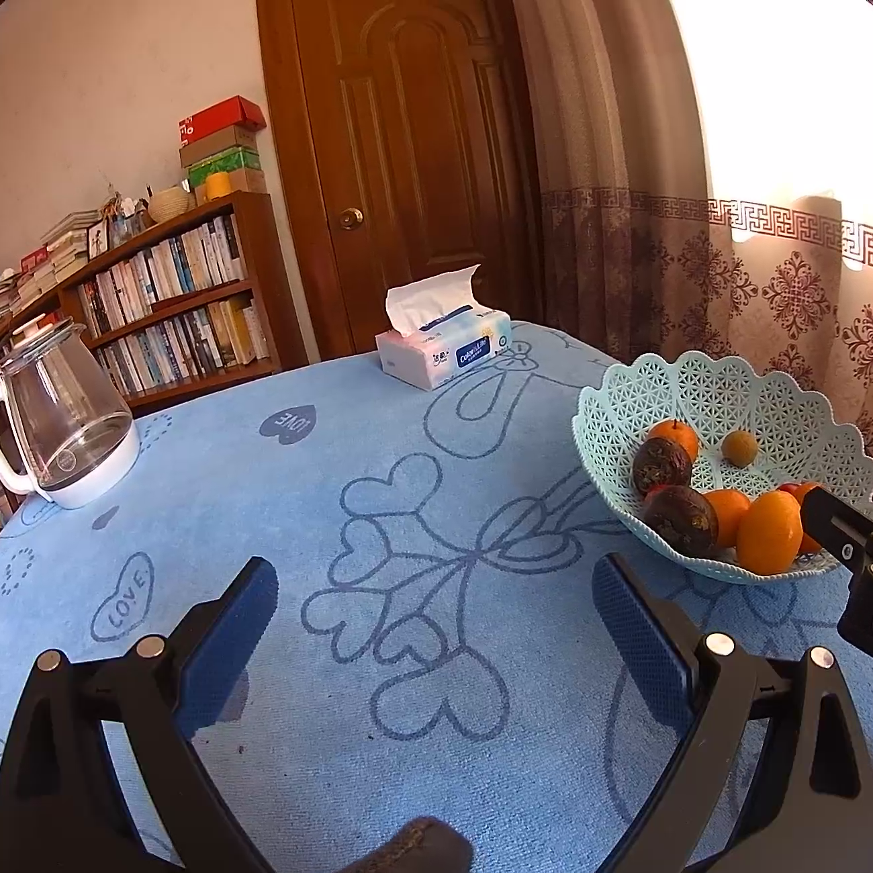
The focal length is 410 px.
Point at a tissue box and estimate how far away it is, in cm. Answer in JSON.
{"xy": [444, 346], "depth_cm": 40.7}
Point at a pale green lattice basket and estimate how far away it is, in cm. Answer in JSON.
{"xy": [775, 403], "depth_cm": 24.2}
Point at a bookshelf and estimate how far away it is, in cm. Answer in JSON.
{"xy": [157, 296], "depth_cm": 107.0}
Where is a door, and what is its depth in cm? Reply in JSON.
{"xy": [412, 168], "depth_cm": 108.3}
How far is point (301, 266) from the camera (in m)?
1.230
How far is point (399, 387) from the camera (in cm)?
43.3
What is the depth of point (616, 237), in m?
0.784
